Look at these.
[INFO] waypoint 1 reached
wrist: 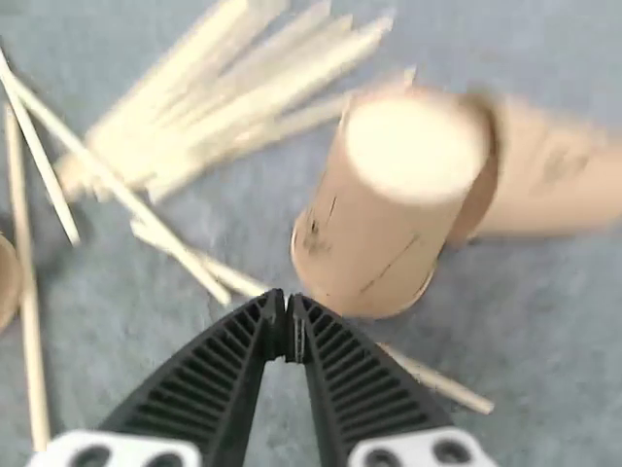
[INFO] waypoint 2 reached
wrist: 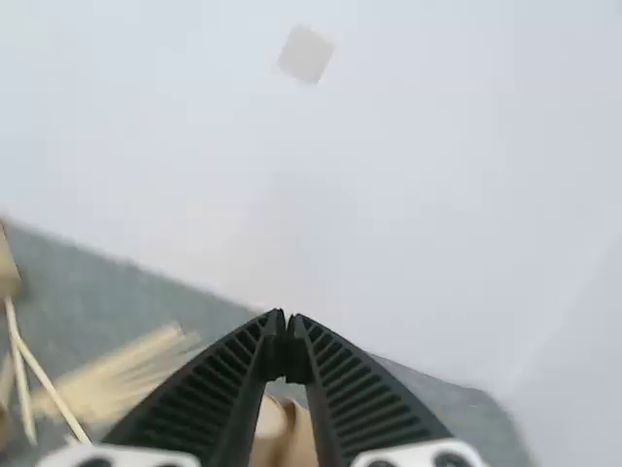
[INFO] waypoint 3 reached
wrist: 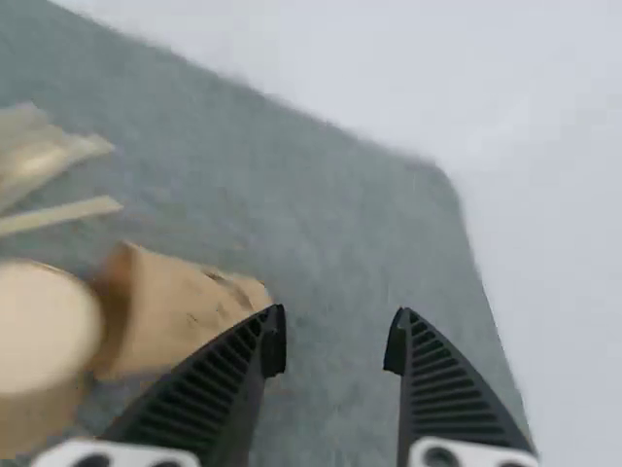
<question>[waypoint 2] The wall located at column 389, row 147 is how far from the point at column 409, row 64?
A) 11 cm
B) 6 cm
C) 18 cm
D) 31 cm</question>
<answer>A</answer>
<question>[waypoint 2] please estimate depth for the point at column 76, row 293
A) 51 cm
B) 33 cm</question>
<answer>A</answer>
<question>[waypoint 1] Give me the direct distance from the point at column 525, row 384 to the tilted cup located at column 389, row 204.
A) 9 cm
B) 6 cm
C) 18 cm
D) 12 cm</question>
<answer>D</answer>
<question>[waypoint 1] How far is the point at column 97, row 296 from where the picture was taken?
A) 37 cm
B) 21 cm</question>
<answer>B</answer>
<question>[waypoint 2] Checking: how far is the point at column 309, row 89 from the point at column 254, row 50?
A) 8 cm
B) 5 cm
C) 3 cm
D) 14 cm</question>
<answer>A</answer>
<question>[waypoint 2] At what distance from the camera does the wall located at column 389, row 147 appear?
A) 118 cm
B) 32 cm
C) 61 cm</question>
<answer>C</answer>
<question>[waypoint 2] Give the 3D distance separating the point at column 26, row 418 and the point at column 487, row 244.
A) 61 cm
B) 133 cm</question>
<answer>A</answer>
